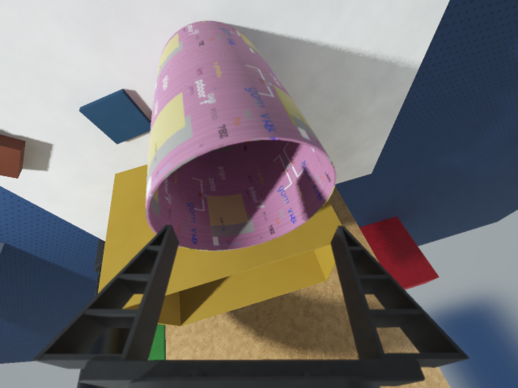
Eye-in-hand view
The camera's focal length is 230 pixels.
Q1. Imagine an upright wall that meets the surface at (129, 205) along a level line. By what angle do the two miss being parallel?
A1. About 0°

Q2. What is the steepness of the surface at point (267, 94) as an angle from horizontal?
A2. About 89°

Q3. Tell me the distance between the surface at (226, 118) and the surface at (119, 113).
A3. About 19.4 cm

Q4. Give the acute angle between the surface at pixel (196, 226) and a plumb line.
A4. About 0°

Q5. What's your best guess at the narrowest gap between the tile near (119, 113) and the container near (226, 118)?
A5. About 3.2 cm

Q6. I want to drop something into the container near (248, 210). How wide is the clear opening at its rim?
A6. About 12.0 cm

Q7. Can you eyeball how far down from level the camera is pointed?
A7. About 34°

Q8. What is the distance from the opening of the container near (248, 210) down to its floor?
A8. About 16.6 cm

